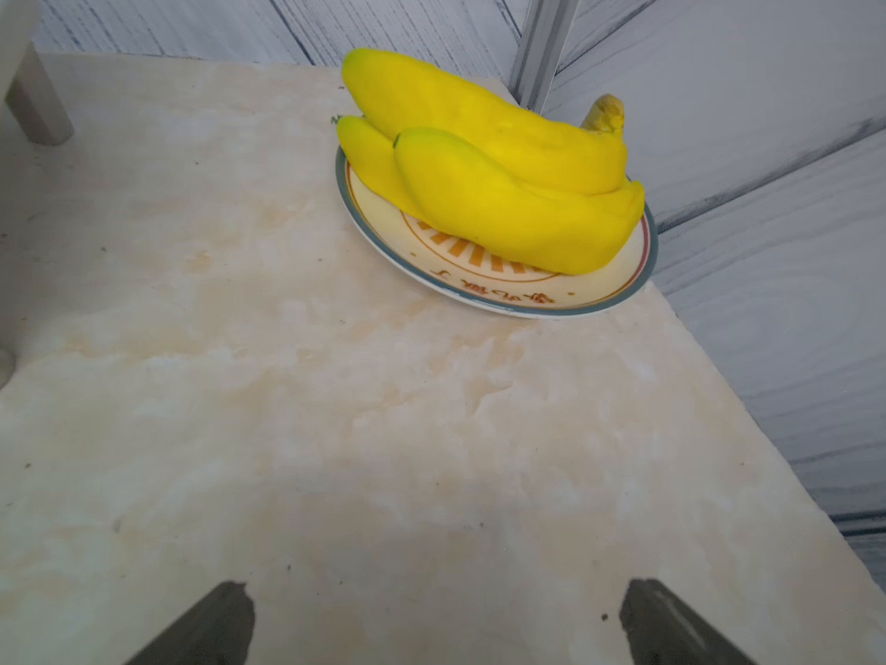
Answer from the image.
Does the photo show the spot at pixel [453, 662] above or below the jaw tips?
below

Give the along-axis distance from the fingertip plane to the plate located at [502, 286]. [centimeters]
13.3 cm

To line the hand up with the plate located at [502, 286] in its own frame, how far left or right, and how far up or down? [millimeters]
30 mm right; 27 mm up

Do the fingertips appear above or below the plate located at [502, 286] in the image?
below

